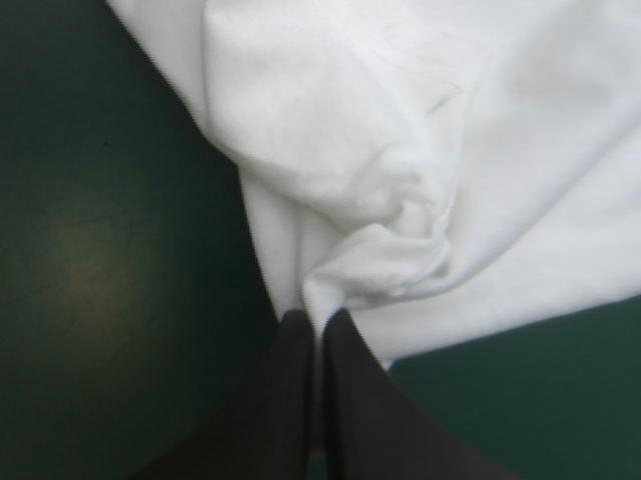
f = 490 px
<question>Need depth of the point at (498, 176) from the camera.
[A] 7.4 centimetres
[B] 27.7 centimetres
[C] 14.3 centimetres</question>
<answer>C</answer>
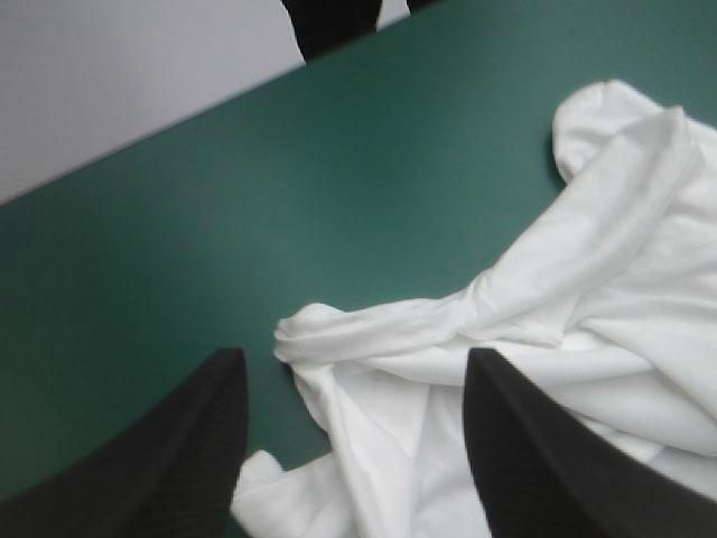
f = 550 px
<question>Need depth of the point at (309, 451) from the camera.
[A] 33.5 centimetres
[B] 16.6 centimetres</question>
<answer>A</answer>
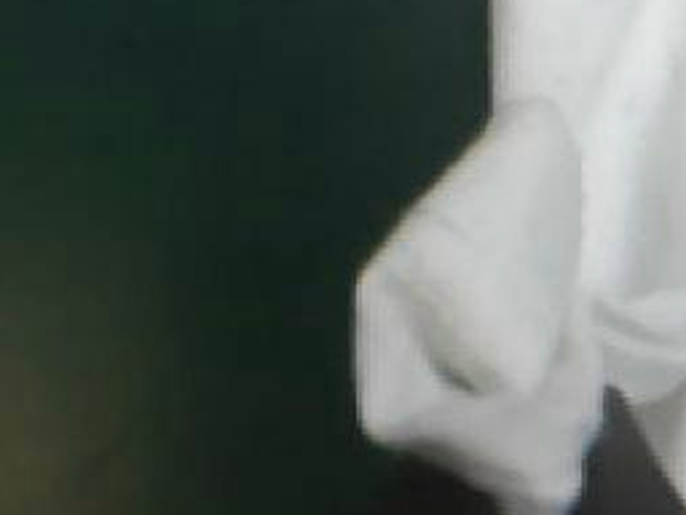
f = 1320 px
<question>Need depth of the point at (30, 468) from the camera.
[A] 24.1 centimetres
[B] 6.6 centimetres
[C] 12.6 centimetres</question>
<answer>A</answer>
